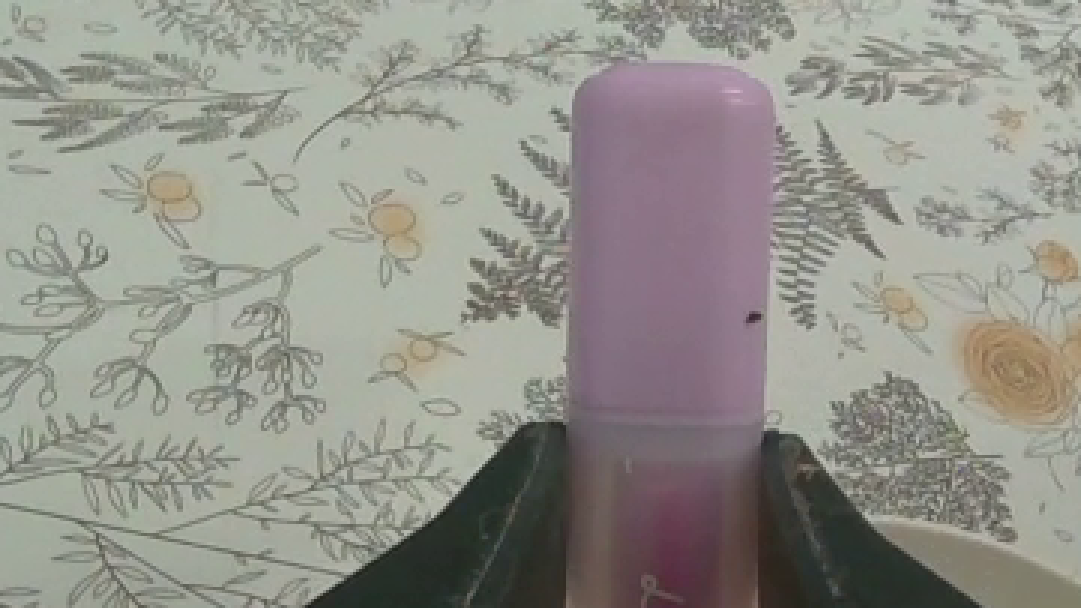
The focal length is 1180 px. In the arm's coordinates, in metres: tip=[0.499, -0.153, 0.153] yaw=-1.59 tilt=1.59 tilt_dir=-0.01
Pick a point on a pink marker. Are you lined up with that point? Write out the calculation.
Pink marker: pixel (672, 139)
Spot straight below the gripper: (660, 458)
Gap right in the image ≈ -0.009 m
Gap up in the image ≈ 0.023 m
Image right, in the arm's axes = (cos(yaw), sin(yaw)) = (cos(-1.59), sin(-1.59)) = (-0.019, -1.000)
Image up, in the arm's axes = (-sin(yaw), cos(yaw)) = (1.000, -0.019)
Move = gap right · image right + gap up · image up = -0.009 · (-0.019, -1.000) + 0.023 · (1.000, -0.019) = (0.023, 0.009) m
Goal = tip + move = (0.499, -0.153) + (0.023, 0.009) = (0.522, -0.144) m
Distance to move = √(0.023² + 0.009²) = 0.025 m
Lined up (within 0.02 m)? 0.025 ≥ 0.02, so no
